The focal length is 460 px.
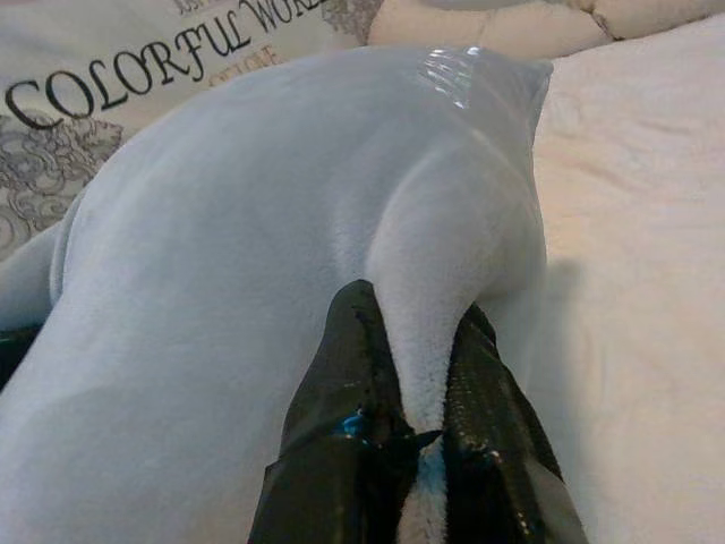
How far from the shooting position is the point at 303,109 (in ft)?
0.448

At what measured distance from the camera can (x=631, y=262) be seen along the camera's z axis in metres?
0.407

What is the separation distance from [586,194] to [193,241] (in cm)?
50.5

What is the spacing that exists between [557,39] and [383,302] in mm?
1097

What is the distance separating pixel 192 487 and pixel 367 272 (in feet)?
0.167

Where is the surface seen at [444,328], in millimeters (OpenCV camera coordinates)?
(13, 9, 71)

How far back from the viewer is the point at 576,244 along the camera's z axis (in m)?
0.453

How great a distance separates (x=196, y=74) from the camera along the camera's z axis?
0.719m

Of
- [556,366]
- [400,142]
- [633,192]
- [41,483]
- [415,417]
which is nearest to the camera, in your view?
[415,417]

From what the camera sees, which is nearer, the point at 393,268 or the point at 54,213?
the point at 393,268

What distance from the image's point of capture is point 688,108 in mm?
599

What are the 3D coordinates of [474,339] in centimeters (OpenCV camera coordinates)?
(1.8, 1.1, 7.1)

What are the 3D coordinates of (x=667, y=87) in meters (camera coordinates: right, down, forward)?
(0.456, -0.264, 0.668)

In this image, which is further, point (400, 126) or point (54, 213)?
point (54, 213)

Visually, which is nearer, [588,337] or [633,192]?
[588,337]

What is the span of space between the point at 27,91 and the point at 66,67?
0.203 feet

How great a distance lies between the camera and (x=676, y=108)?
0.609m

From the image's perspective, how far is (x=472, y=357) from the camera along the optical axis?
0.223 feet

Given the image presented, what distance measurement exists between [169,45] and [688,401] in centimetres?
76.5

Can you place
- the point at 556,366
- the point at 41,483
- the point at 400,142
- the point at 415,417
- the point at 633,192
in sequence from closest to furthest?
the point at 415,417
the point at 41,483
the point at 400,142
the point at 556,366
the point at 633,192

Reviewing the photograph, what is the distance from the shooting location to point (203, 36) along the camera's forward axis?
74.1cm

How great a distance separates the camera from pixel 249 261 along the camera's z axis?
112 mm

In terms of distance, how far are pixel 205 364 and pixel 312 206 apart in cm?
4.5
